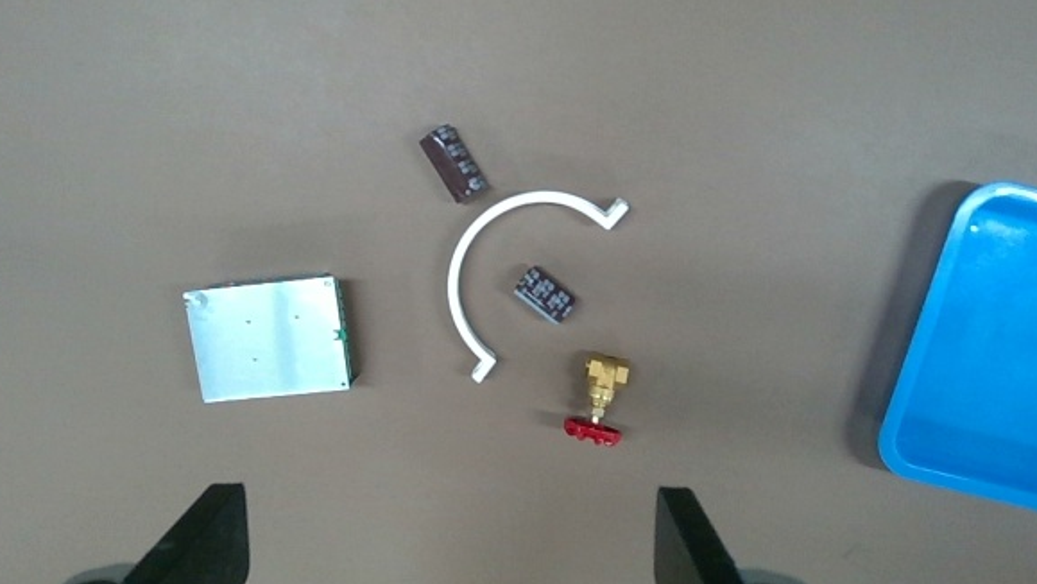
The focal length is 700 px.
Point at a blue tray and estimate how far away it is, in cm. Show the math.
Location: (973, 362)
Edge pixels: (969, 196), (969, 493)
Span in pixels = 493 - 196 = 297 px
Actual span ≈ 25.8 cm
Distance from the camera = focal length · actual span / span in pixels = 700 · 25.8 / 297 = 60.8 cm
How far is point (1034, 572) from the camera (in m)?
0.64
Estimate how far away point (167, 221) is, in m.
0.61
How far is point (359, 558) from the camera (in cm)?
65.2
